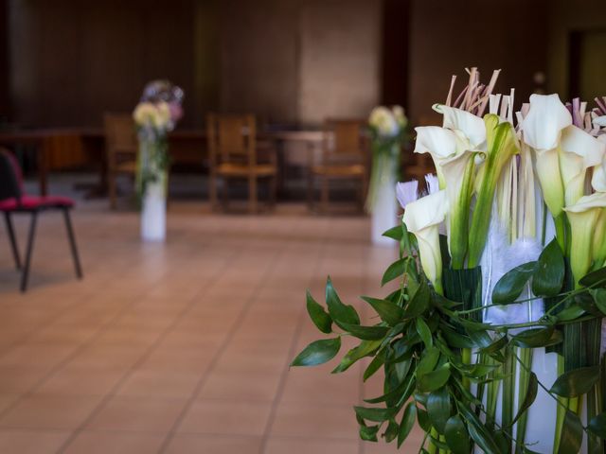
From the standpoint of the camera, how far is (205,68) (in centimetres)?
1352

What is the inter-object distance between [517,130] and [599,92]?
36.8 ft

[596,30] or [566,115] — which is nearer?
[566,115]

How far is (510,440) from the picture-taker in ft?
3.44

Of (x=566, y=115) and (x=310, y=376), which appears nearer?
(x=566, y=115)

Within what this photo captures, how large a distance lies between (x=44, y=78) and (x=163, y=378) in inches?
430

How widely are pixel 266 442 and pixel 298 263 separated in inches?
141

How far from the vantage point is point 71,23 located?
13.8 m

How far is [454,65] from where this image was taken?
40.0 ft

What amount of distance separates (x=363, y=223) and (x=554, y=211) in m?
7.79

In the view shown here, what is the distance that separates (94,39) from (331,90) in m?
4.56

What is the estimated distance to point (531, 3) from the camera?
11.8m

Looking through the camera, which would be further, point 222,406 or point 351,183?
point 351,183

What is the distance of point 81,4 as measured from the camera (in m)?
13.8

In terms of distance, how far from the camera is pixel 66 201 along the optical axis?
5.68 metres

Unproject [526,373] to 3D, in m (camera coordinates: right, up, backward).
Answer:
(0.26, -0.17, -1.04)

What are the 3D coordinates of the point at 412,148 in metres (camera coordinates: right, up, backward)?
(1.14, 0.83, -9.55)

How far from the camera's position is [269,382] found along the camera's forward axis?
374cm

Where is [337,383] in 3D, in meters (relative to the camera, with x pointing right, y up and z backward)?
(0.14, -0.64, -3.71)

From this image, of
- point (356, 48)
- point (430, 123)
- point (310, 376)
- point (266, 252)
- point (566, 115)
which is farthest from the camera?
point (356, 48)

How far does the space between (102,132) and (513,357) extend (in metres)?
9.66

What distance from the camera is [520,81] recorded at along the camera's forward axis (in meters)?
12.0

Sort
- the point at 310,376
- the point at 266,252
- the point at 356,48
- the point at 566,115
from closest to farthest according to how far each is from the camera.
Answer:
1. the point at 566,115
2. the point at 310,376
3. the point at 266,252
4. the point at 356,48
